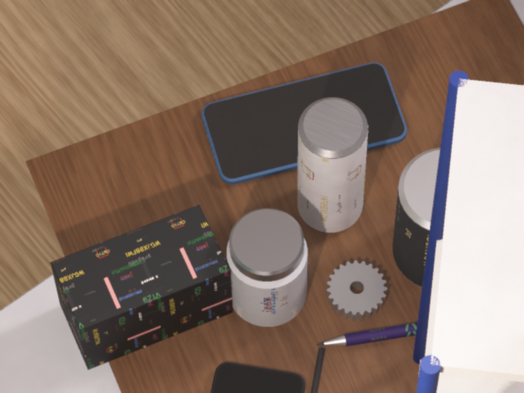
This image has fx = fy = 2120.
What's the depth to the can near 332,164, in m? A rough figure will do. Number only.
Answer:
1.6
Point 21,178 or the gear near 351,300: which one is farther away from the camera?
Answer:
point 21,178
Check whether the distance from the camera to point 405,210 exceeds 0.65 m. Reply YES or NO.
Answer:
YES
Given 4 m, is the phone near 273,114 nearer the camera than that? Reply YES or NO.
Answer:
YES
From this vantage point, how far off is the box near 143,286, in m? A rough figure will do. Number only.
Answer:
1.6
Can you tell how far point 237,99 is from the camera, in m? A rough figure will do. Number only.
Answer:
1.8
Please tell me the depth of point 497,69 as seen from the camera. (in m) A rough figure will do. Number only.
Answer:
1.8
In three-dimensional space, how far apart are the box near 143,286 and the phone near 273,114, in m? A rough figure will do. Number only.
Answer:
0.2
